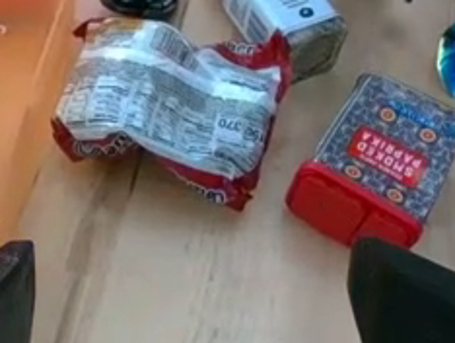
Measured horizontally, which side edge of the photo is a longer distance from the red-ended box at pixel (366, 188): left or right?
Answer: Left
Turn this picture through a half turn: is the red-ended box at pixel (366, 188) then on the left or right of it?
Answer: Left
